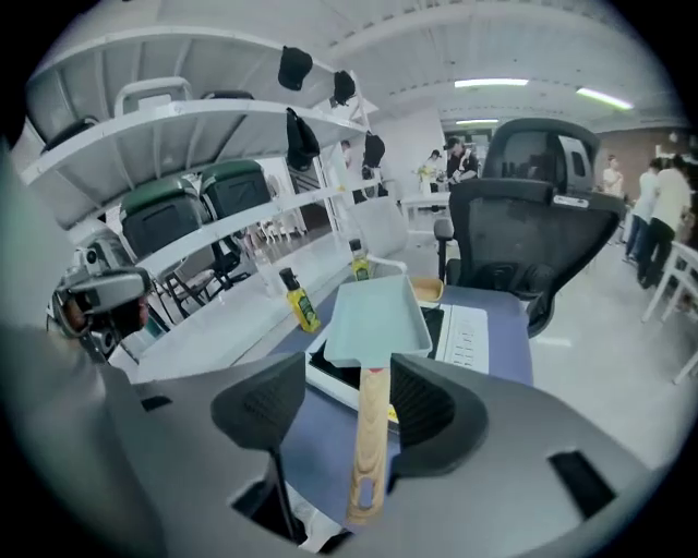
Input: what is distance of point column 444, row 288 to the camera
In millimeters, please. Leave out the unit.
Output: 486
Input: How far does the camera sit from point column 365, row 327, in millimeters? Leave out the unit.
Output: 313
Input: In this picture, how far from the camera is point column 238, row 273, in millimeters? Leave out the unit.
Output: 2011
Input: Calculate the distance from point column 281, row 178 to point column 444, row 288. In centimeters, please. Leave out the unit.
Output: 347.6
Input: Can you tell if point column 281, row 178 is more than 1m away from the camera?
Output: Yes
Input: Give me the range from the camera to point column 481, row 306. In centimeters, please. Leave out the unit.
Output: 37.8
